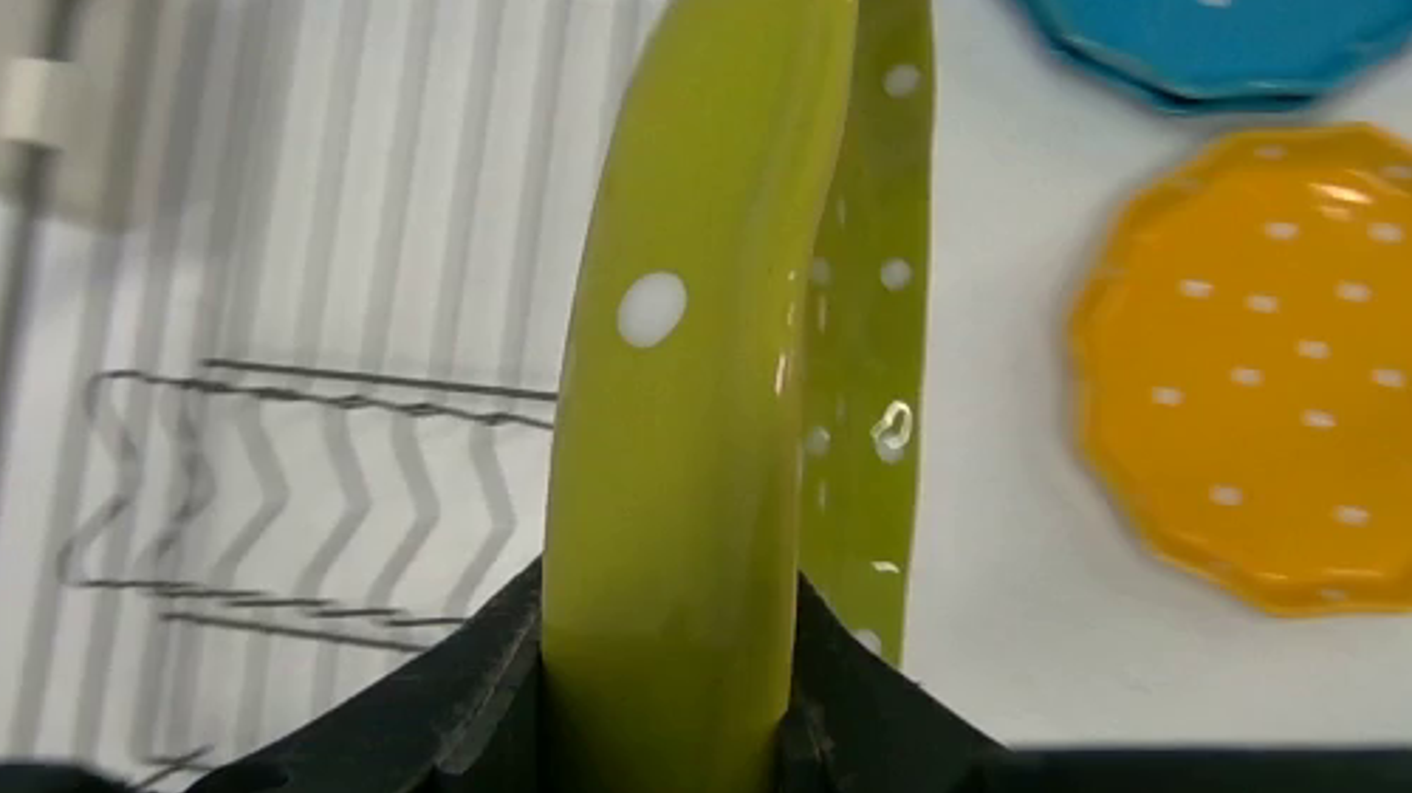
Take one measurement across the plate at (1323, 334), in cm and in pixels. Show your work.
Physical size ≈ 18.6 cm
Edge pixels: (1308, 131), (1343, 610)
Size in pixels = √((1343 - 1308)² + (610 - 131)²) = 480 px
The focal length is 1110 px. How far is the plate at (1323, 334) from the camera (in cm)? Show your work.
Distance = focal length × physical size / size in pixels = 1110 × 18.6 / 480 = 43.0 cm
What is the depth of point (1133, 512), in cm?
42.5
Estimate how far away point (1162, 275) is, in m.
0.433
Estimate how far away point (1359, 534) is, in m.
0.419
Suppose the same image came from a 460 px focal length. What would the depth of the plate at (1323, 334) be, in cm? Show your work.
Distance = focal length × physical size / size in pixels = 460 × 18.6 / 480 = 17.8 cm
